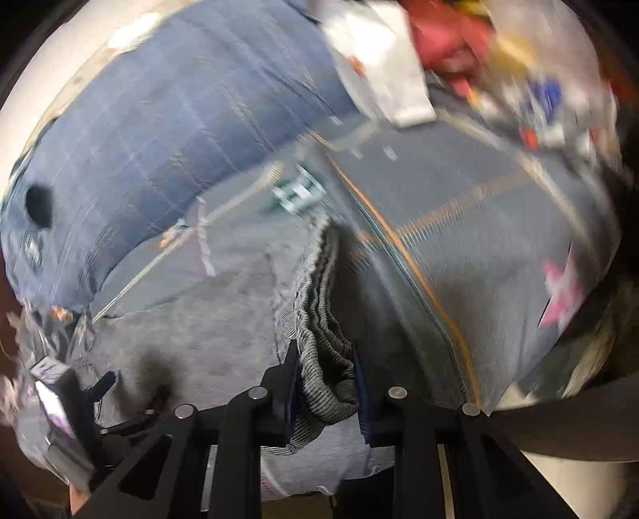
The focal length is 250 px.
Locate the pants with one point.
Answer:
[319,319]

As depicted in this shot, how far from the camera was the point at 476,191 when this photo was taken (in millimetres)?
212

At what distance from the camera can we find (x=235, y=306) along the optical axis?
23.4cm

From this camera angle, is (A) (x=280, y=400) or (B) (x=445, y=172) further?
(B) (x=445, y=172)

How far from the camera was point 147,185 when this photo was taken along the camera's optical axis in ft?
1.364

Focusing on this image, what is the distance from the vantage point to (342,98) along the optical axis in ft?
1.400

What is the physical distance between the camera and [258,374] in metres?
0.198

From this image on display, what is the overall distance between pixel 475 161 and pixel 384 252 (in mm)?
176

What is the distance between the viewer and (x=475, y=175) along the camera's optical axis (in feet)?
0.724

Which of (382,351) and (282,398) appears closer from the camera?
(282,398)

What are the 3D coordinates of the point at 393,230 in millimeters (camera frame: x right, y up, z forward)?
(65, 46, 218)

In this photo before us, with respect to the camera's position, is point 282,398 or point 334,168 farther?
point 334,168

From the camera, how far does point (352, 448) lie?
0.148 m

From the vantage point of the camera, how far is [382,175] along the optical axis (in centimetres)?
25.5

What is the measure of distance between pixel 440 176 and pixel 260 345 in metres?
0.255

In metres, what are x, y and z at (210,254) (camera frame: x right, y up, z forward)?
(-0.141, 0.032, 0.281)

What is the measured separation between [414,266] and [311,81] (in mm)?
466

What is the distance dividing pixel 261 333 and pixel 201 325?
78 millimetres
